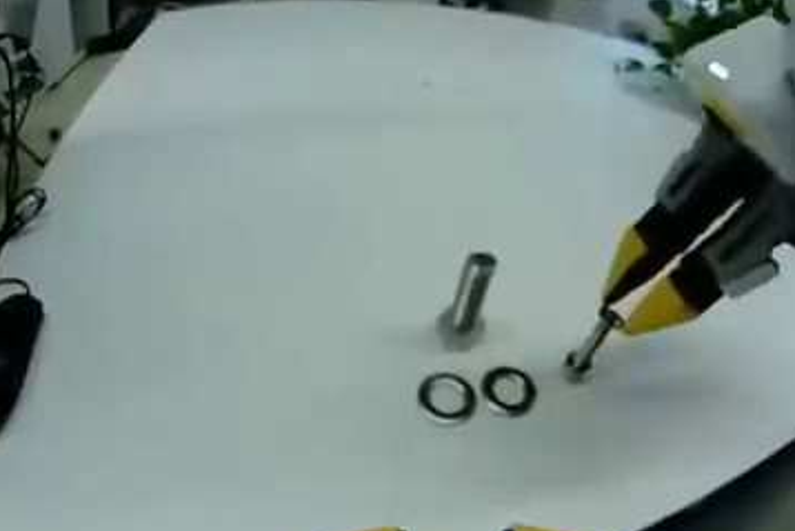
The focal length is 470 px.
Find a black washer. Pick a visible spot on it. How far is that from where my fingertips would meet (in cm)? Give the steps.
Where the fingertips would meet: at (435, 502), depth ≈ 12.4 cm
Black washer: at (434, 381), depth ≈ 29.6 cm
Ahead = object depth - fingertip depth = 29.6 - 12.4 = 17.2 cm
Right of the fingertips ≈ -0.4 cm
Down from the fingertips ≈ -1.3 cm
Total distance = √(ahead² + right² + down²) = √(17.2² + (-0.4)² + (-1.3)²) = 17.3 cm
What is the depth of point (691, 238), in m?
0.246
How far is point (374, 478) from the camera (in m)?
0.249
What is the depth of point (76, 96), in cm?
198.9
